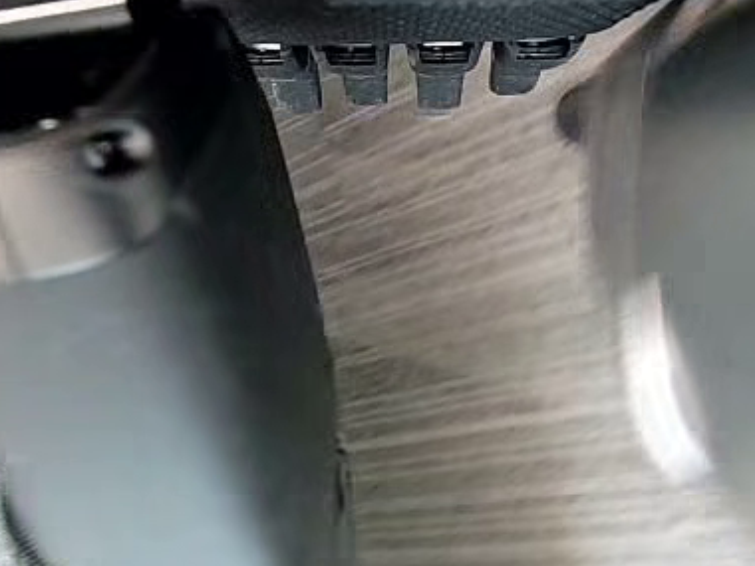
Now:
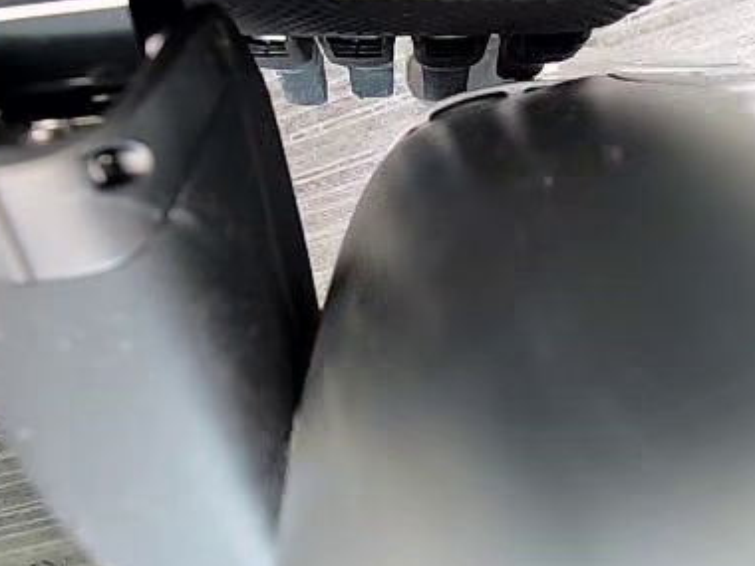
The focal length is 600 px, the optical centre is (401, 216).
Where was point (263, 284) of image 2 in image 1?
on the gripper
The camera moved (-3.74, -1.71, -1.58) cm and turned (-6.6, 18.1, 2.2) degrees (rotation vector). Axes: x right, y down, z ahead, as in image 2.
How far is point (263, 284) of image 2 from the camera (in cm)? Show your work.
Match in image 1: it moves with the camera, so can't triangulate
Depth ≈ 6.1 cm
